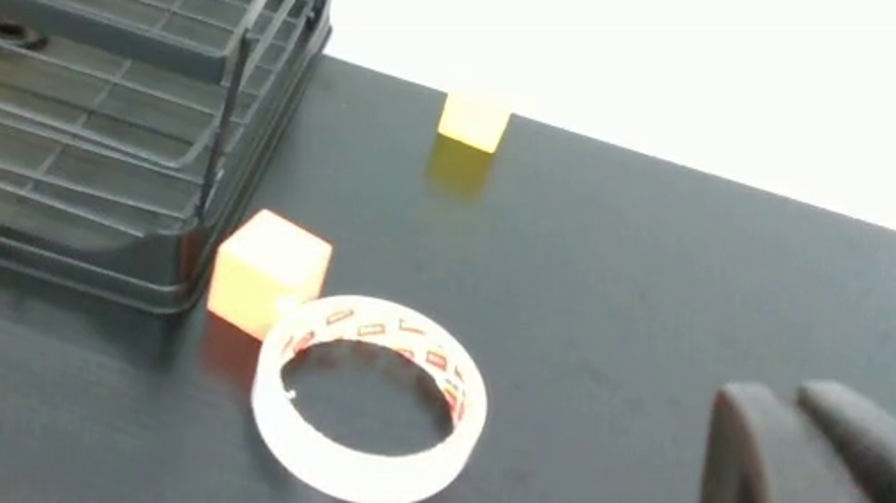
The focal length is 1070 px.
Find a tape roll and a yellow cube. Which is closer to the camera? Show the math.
Tape roll: pixel (349, 475), depth ≈ 40.6 cm
Yellow cube: pixel (269, 267), depth ≈ 45.0 cm
Comparison: 40.6 < 45.0
Closer to the camera: tape roll
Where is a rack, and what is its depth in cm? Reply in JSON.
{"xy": [72, 79], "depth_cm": 57.0}
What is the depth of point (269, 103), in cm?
57.5
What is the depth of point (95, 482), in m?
0.39
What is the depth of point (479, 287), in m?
0.53
